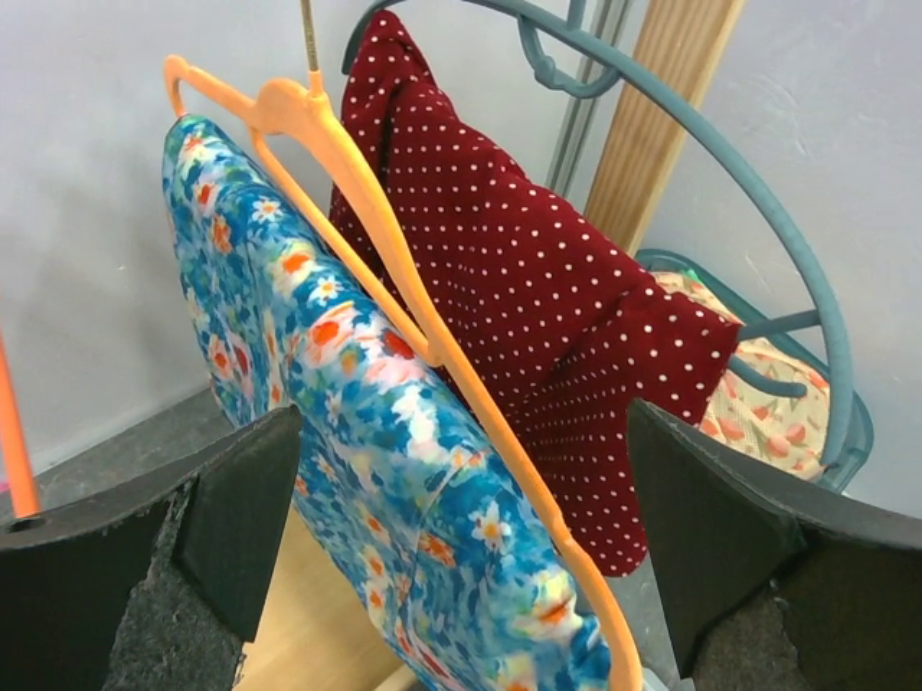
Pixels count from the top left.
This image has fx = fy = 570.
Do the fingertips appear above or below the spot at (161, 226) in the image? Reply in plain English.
In the image, the fingertips are below the spot at (161, 226).

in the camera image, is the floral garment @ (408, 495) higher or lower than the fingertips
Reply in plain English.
The floral garment @ (408, 495) is lower in the camera image.

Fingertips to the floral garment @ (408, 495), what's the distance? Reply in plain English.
I'd put it at 122 mm.

